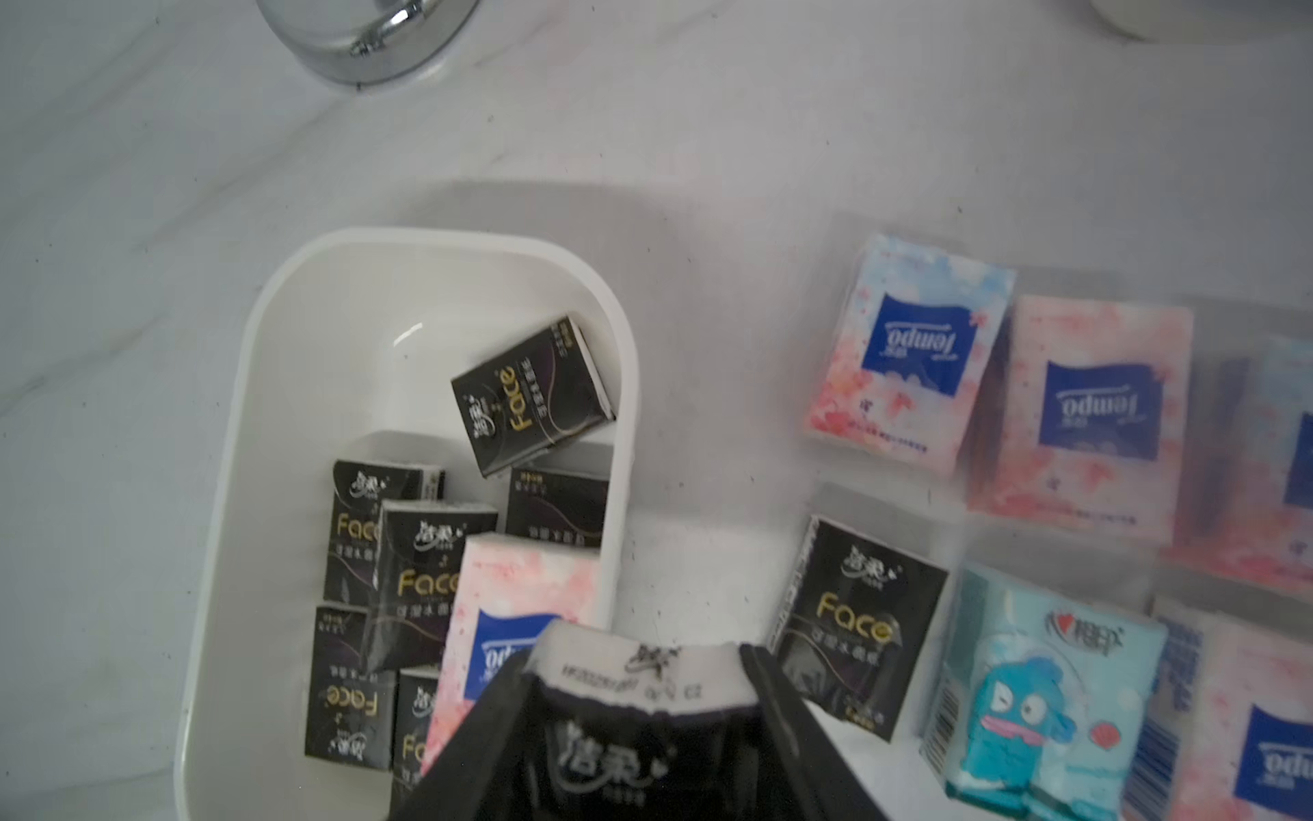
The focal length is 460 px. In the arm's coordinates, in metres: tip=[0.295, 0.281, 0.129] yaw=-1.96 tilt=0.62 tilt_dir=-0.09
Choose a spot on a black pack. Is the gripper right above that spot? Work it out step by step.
Black pack: at (643, 746)
Where the gripper would land: (644, 673)
Offset right in the picture ≈ 0.005 m
Offset up in the picture ≈ 0.001 m
Picture right, in the arm's axes = (cos(yaw), sin(yaw)) = (cos(-1.96), sin(-1.96)) = (-0.379, -0.925)
Picture up, in the arm's axes = (-sin(yaw), cos(yaw)) = (0.925, -0.379)
Move = offset right × picture right + offset up × picture up = 0.005 × (-0.379, -0.925) + 0.001 × (0.925, -0.379) = (-0.001, -0.005) m
New position = tip + move = (0.295, 0.281) + (-0.001, -0.005) = (0.294, 0.276) m
Distance to move = √((-0.001)² + (-0.005)²) = 0.005 m
Lined up (within 0.02 m)? 0.005 < 0.02, so yes
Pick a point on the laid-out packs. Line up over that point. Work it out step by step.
Laid-out packs: at (1078, 419)
Where the gripper would land: (644, 673)
Offset right in the picture ≈ 0.133 m
Offset up in the picture ≈ 0.056 m
Picture right, in the arm's axes = (cos(yaw), sin(yaw)) = (cos(-1.96), sin(-1.96)) = (-0.379, -0.925)
Picture up, in the arm's axes = (-sin(yaw), cos(yaw)) = (0.925, -0.379)
Move = offset right × picture right + offset up × picture up = 0.133 × (-0.379, -0.925) + 0.056 × (0.925, -0.379) = (0.001, -0.144) m
New position = tip + move = (0.295, 0.281) + (0.001, -0.144) = (0.296, 0.137) m
Distance to move = √(0.001² + (-0.144)²) = 0.144 m
Lined up before moving (within 0.02 m)? 0.144 ≥ 0.02, so no
